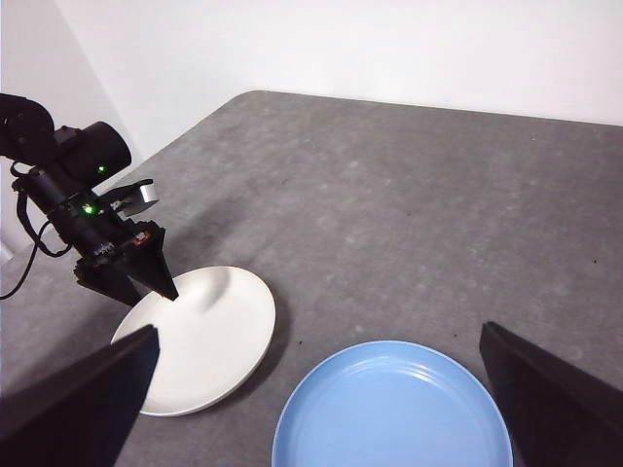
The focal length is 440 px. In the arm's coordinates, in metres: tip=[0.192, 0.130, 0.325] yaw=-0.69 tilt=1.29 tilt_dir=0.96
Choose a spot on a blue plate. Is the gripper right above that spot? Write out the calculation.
Blue plate: at (385, 403)
Where the gripper would land: below the picture
Error right in the picture: about -0.011 m
Error up in the picture: about 0.149 m
Picture right, in the arm's axes = (cos(yaw), sin(yaw)) = (cos(-0.69), sin(-0.69)) = (0.771, -0.637)
Picture up, in the arm's axes = (-sin(yaw), cos(yaw)) = (0.637, 0.771)
Move = error right * picture right + error up * picture up = -0.011 * (0.771, -0.637) + 0.149 * (0.637, 0.771) = (0.086, 0.122) m
Goal = tip + move = (0.192, 0.130) + (0.086, 0.122) = (0.278, 0.252) m
Length of the move = sqrt(0.086^2 + 0.122^2) = 0.149 m
Lined up (within 0.02 m)? 0.149 >= 0.02, so no
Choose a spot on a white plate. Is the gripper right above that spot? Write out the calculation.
White plate: at (215, 331)
Where the gripper would land: below the picture
Error right in the picture: about -0.198 m
Error up in the picture: about 0.259 m
Picture right, in the arm's axes = (cos(yaw), sin(yaw)) = (cos(-0.69), sin(-0.69)) = (0.771, -0.637)
Picture up, in the arm's axes = (-sin(yaw), cos(yaw)) = (0.637, 0.771)
Move = error right * picture right + error up * picture up = -0.198 * (0.771, -0.637) + 0.259 * (0.637, 0.771) = (0.012, 0.326) m
Goal = tip + move = (0.192, 0.130) + (0.012, 0.326) = (0.204, 0.456) m
Length of the move = sqrt(0.012^2 + 0.326^2) = 0.326 m
Lined up (within 0.02 m)? 0.326 >= 0.02, so no
